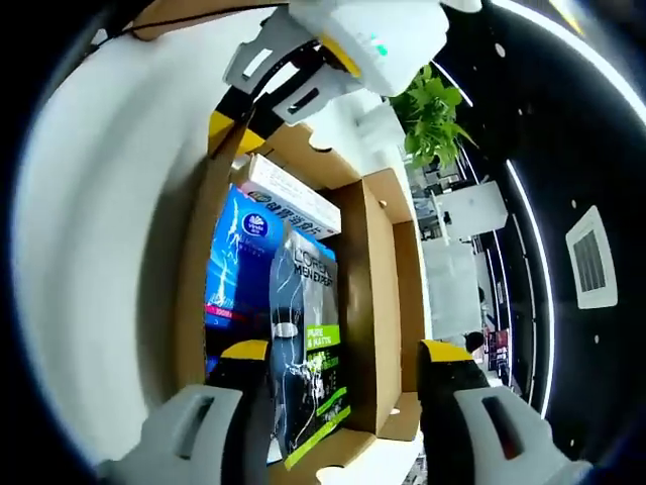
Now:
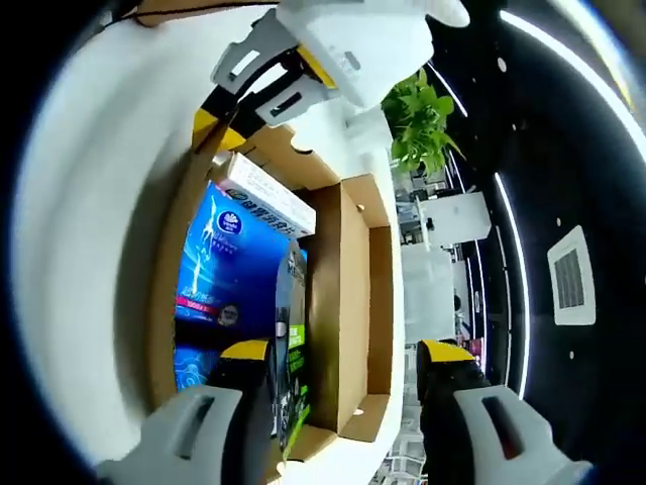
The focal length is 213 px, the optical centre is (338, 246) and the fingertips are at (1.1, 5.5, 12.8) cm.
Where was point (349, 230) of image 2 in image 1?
[374, 227]
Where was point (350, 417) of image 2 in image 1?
[387, 417]
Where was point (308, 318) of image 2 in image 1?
[342, 319]
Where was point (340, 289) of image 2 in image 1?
[371, 287]
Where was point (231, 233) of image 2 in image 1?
[258, 236]
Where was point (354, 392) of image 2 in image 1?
[391, 391]
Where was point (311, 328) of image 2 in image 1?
[346, 328]
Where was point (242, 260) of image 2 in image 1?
[271, 262]
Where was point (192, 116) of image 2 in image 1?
[206, 121]
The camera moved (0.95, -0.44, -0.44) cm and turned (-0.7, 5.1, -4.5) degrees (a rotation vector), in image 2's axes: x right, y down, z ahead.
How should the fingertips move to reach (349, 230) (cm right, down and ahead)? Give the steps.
Match in image 1: (374, 227)
Lens distortion: small
Corrected for the turn = (374, 227) rotated by (0.7, -5.1, 4.5) degrees = (356, 227)
Shift in x = 356 − 349 = 7 px, too small to triangulate
Depth by eye ≈ 26.0 cm
Right of the camera = (x − centre x) × depth ÷ focal length = (349 − 338) × 26.0 ÷ 213 = 1.3 cm
Down from the camera = (y − centre y) × depth ÷ focal length = (230 − 246) × 26.0 ÷ 213 = -2.0 cm
From the fingertips = (right, down, depth) − fingertips = (1.3, -2.0, 26.0) − (1.1, 5.5, 12.8) = (0.2, -7.5, 13.2) cm
Between the fingers? no
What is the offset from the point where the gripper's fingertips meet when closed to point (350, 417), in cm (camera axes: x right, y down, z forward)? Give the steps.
Match in image 1: (387, 417)
Lens distortion: too large to triangulate
Depth by eye ≈ 19.9 cm
Right of the camera ≈ 1.5 cm
Down from the camera ≈ 21.0 cm
From the fingertips = (right, down, depth) − fingertips = (1.5, 21.0, 19.9) − (1.1, 5.5, 12.8) = (0.4, 15.5, 7.1) cm
Between the fingers? no
